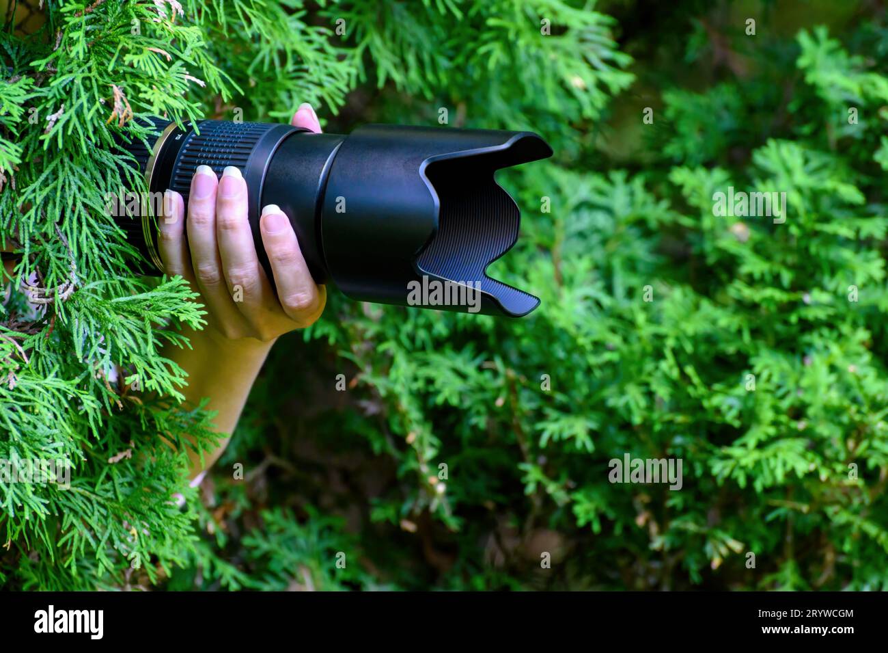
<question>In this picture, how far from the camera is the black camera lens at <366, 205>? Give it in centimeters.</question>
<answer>The black camera lens at <366, 205> sits about 71.1 centimeters away.</answer>
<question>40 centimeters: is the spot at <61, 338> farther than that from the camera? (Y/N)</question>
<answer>Y.</answer>
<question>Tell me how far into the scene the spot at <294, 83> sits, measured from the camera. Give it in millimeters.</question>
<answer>About 884 millimeters.</answer>
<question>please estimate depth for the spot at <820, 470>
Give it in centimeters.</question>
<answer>101.2 centimeters from the camera.</answer>
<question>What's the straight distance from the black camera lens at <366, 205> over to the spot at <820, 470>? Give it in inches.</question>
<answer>18.9 inches</answer>
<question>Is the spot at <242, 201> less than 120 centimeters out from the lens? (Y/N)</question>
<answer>Y.</answer>
